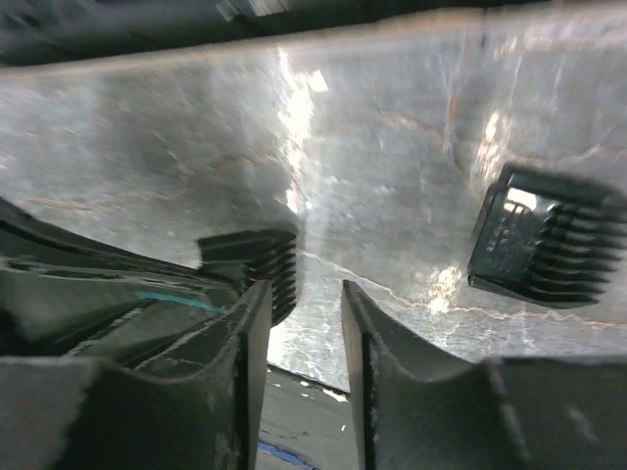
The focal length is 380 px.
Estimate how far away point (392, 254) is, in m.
0.170
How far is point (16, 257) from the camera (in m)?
0.115
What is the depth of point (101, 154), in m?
0.200
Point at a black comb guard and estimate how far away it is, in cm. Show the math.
Location: (550, 232)
Opposite edges: (533, 303), (564, 176)
Size in pixels = √((564 − 533)² + (303 − 176)²) = 131 px
Actual size ≈ 4.8 cm
Distance from the camera = focal length × actual size ÷ size in pixels = 380 × 4.8 ÷ 131 = 13.9 cm
